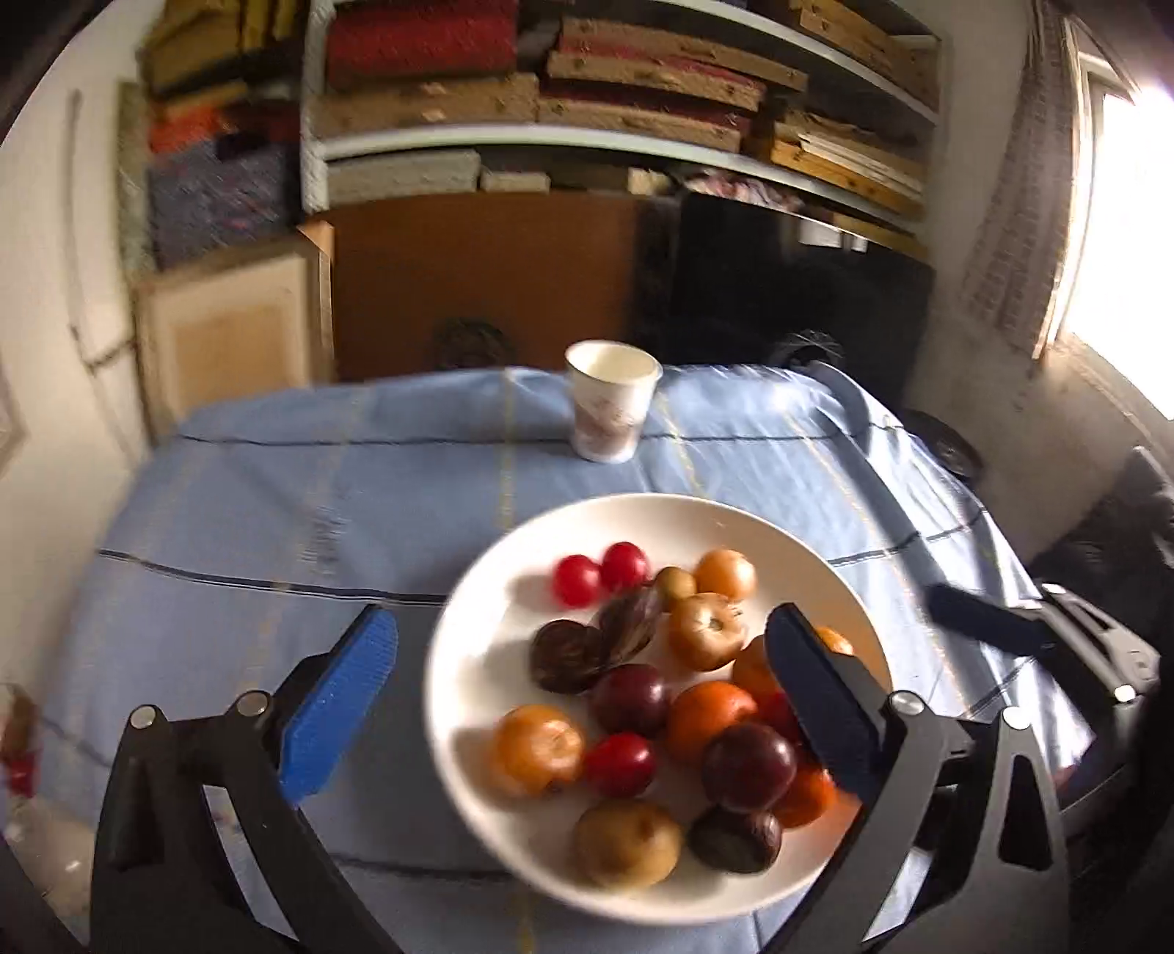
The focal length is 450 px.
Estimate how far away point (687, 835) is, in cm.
15.1
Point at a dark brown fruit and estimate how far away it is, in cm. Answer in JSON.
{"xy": [748, 766], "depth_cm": 13.5}
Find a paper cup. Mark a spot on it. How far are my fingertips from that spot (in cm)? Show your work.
Where the fingertips would meet: pixel (579, 601), depth ≈ 13.1 cm
Paper cup: pixel (613, 379), depth ≈ 32.7 cm
Ahead = object depth - fingertip depth = 32.7 - 13.1 = 19.6 cm
Right of the fingertips ≈ 2.5 cm
Down from the fingertips ≈ -11.2 cm
Distance = √(ahead² + right² + down²) = √(19.6² + 2.5² + (-11.2)²) = 22.7 cm
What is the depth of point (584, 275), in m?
1.057
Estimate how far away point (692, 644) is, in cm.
21.7
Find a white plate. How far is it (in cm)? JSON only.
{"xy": [475, 677], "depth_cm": 20.6}
